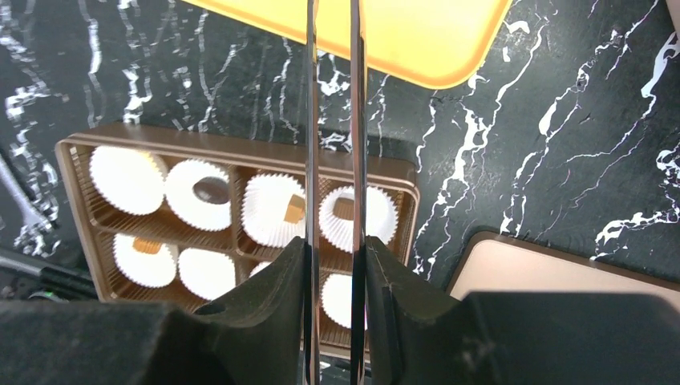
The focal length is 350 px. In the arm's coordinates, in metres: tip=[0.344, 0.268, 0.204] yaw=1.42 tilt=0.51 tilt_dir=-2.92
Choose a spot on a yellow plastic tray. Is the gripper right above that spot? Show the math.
Yellow plastic tray: pixel (428, 35)
Spot straight below the gripper: (376, 138)
Offset right in the image ≈ 0.038 m
Offset up in the image ≈ 0.085 m
Image right, in the arm's axes = (cos(yaw), sin(yaw)) = (cos(1.42), sin(1.42)) = (0.150, 0.989)
Image up, in the arm's axes = (-sin(yaw), cos(yaw)) = (-0.989, 0.150)
Move = offset right × image right + offset up × image up = 0.038 × (0.150, 0.989) + 0.085 × (-0.989, 0.150) = (-0.078, 0.050) m
New position = tip + move = (0.344, 0.268) + (-0.078, 0.050) = (0.266, 0.318) m
Length of the move = √((-0.078)² + 0.050²) = 0.093 m
Lined up (within 0.02 m)? 0.093 ≥ 0.02, so no
